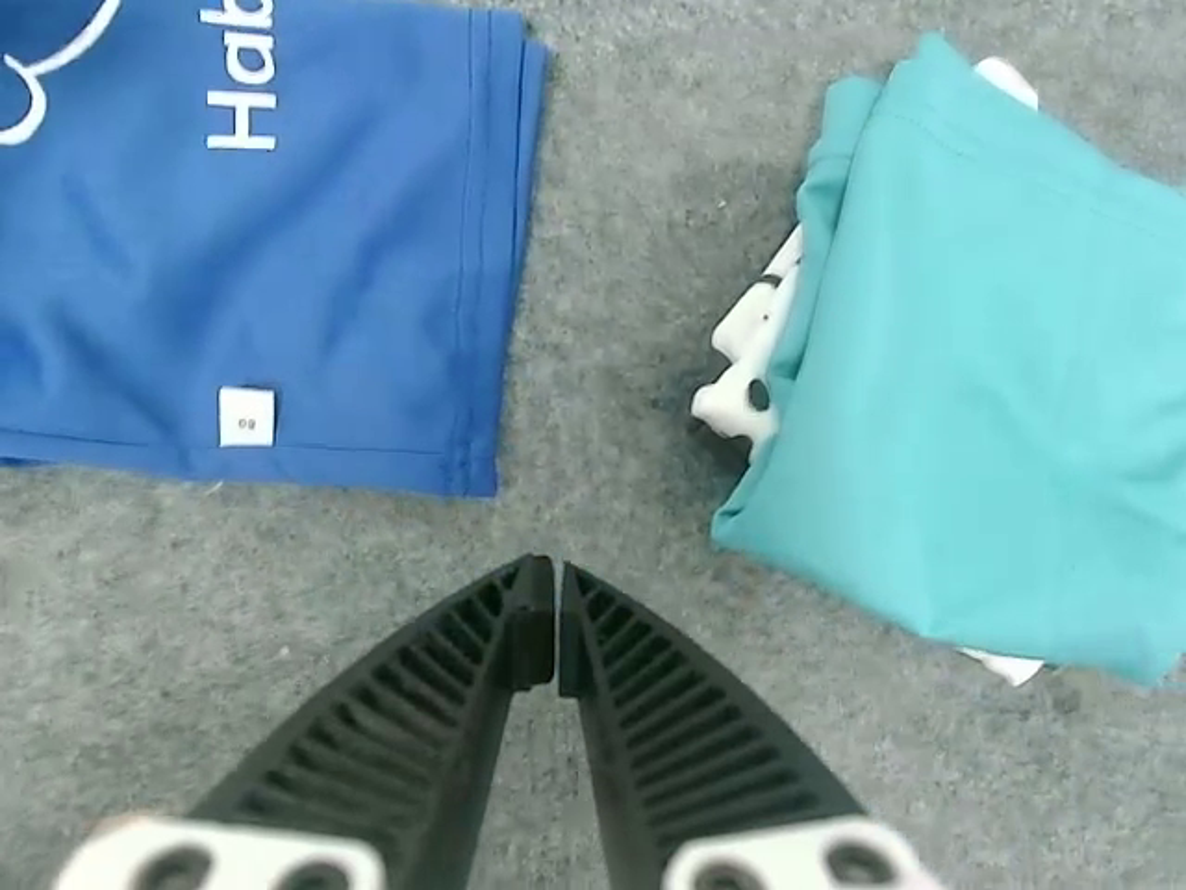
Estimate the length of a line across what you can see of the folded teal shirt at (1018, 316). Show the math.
Actual size ≈ 15.9 cm
Opposite edges: (935, 638), (1067, 130)
Size in pixels = √((1067 − 935)² + (638 − 130)²) = 525 px
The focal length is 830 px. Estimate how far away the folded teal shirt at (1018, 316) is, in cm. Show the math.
Depth = focal length × actual size / size in pixels = 830 × 15.9 / 525 = 25.1 cm
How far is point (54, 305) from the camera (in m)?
0.23
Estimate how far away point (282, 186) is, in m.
0.25
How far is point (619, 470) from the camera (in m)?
0.28
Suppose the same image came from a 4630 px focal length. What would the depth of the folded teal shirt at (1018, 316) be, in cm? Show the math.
Depth = focal length × actual size / size in pixels = 4630 × 15.9 / 525 = 140.2 cm
